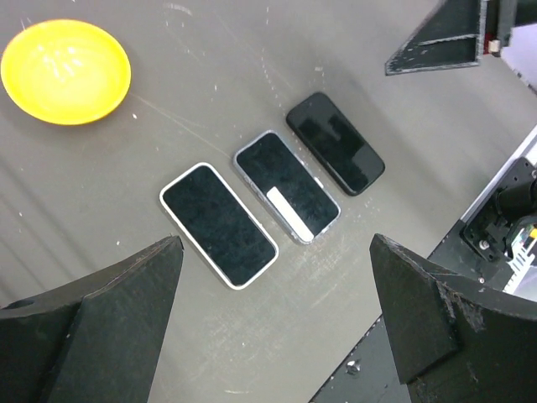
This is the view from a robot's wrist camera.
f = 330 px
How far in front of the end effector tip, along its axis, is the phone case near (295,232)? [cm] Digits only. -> 15.8
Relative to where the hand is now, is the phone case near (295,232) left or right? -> right
